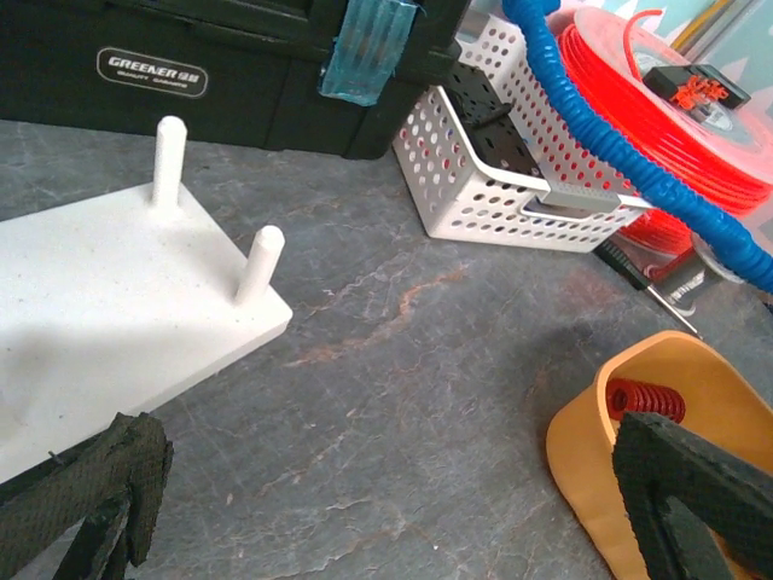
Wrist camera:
How far away along the pointing direction is the white peg board at (110, 278) from the gripper fingertips (centimeters)? No need to be exact. around 14 cm
Looking at the image, does the white peg board at (110, 278) sit to the right of the end effector? Reply YES or NO. NO
